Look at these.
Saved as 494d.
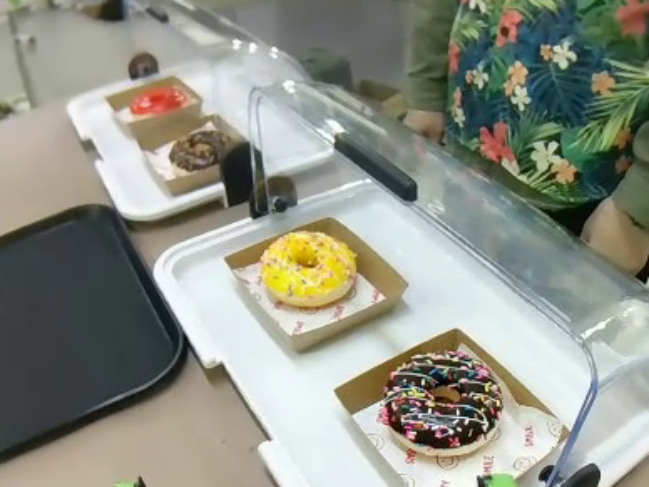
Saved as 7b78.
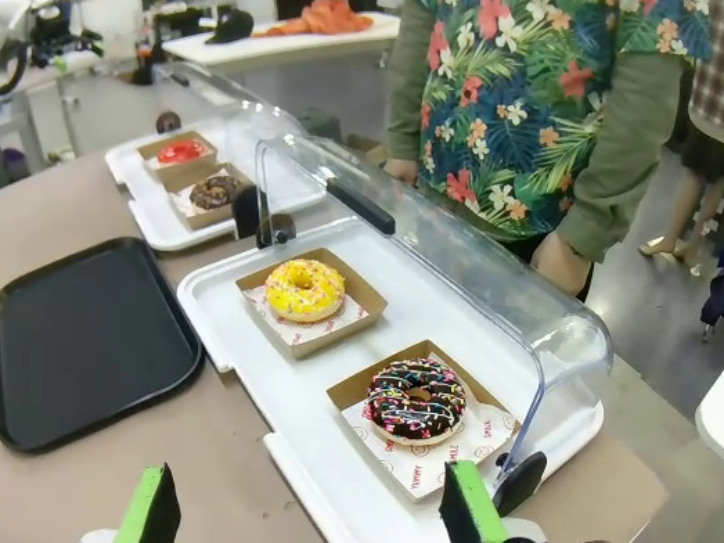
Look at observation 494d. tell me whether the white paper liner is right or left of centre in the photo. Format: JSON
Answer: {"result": "right"}
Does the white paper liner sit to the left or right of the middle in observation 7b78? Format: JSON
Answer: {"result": "right"}
